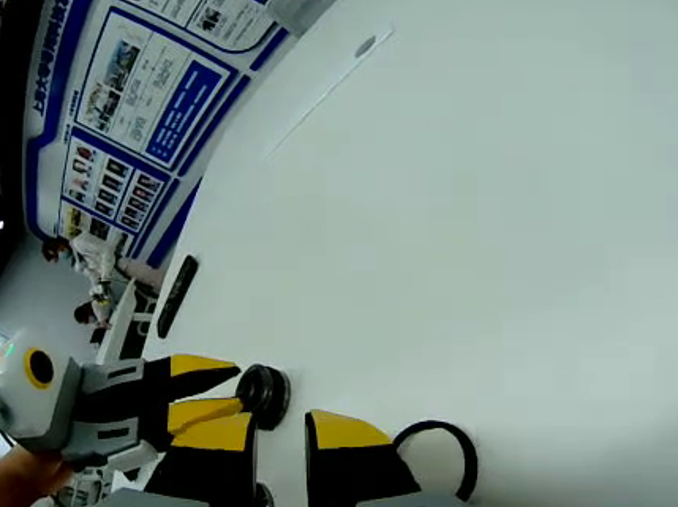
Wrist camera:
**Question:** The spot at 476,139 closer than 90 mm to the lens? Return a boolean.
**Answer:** false

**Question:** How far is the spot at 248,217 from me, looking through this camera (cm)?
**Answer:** Its depth is about 43.7 cm.

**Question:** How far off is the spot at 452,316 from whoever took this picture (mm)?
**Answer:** Roughly 143 mm from the viewpoint.

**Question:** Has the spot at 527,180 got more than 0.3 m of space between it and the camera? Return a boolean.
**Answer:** false

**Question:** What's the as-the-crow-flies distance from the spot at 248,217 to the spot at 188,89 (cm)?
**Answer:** 216.3 cm or so.

